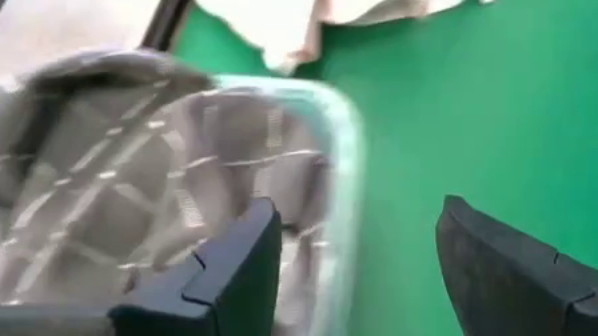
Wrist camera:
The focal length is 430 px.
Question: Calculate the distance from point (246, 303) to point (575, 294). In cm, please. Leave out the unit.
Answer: 5.0

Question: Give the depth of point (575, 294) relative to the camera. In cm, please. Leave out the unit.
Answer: 6.0

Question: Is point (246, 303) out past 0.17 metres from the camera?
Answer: No

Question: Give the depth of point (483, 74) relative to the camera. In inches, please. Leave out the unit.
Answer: 14.6

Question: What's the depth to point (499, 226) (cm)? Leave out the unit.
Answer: 8.7

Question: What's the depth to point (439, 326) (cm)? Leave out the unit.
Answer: 30.7

